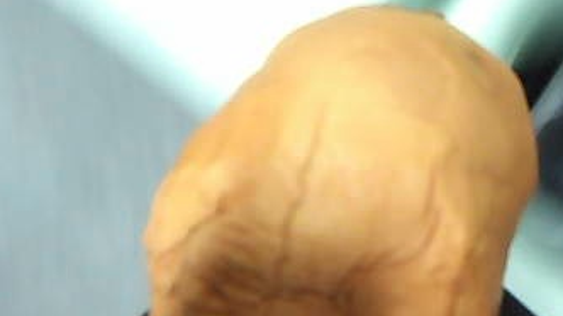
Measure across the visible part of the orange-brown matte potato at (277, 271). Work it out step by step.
Real size: about 4.0 cm
Opposite edges: (150, 271), (502, 271)
Size in the image = 502 - 150 = 352 px
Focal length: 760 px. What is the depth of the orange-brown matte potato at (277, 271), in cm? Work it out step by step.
Distance = focal length * real size / size in the image = 760 * 4.0 / 352 = 8.6 cm
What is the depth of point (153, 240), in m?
0.090
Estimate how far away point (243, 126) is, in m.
0.087
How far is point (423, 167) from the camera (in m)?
0.081
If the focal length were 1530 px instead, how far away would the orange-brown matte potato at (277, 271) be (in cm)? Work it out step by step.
Distance = focal length * real size / size in the image = 1530 * 4.0 / 352 = 17.4 cm
